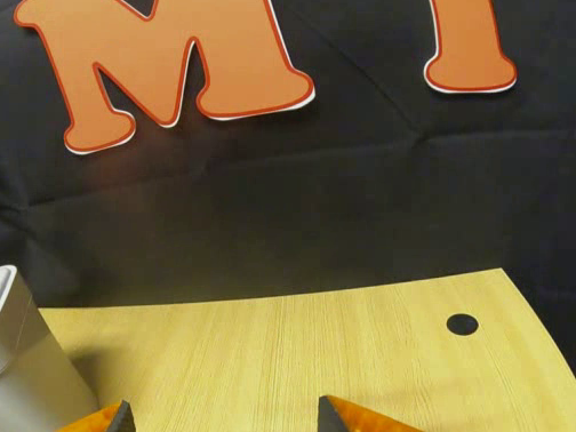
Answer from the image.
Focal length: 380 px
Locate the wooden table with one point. (x=279, y=366)
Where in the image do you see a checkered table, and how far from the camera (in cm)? no checkered table in this image
